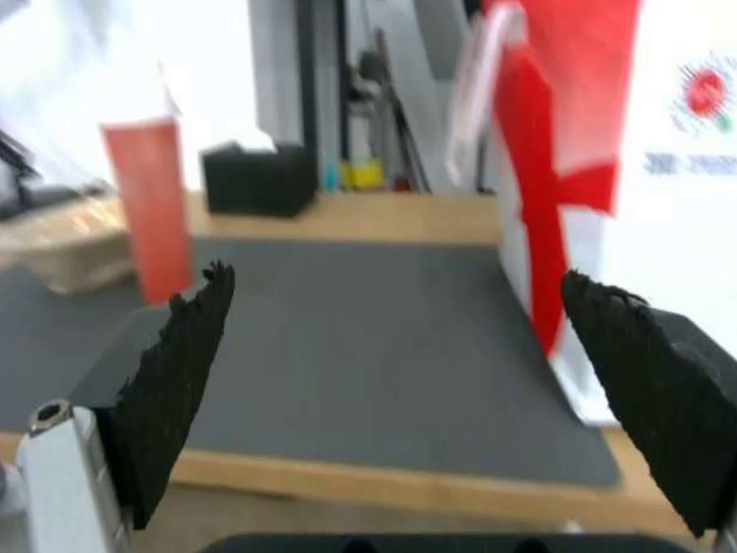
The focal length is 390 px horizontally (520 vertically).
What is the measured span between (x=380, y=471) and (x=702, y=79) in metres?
0.302

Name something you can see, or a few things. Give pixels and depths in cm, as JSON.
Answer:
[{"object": "red-and-white takeout bag", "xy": [572, 151], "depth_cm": 29.9}]

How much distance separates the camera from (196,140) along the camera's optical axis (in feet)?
3.103

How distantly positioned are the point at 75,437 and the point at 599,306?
4.71 inches

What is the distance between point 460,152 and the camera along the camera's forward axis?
0.405m

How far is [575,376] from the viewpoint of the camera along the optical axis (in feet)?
1.074

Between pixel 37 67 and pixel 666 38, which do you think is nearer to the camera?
pixel 666 38

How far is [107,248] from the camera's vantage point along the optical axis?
0.513 m

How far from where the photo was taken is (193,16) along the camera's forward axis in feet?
2.861

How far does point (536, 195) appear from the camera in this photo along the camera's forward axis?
33.8 cm

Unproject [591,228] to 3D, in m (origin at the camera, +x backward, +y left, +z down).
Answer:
(-0.294, -0.168, -0.027)

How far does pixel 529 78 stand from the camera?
1.081 ft

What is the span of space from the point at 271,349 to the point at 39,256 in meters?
0.319

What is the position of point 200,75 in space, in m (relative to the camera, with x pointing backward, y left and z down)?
(-0.904, 0.394, -0.354)

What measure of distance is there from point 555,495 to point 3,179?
1.480 meters

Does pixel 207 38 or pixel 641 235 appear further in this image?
pixel 207 38

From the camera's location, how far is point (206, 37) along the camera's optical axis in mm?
880
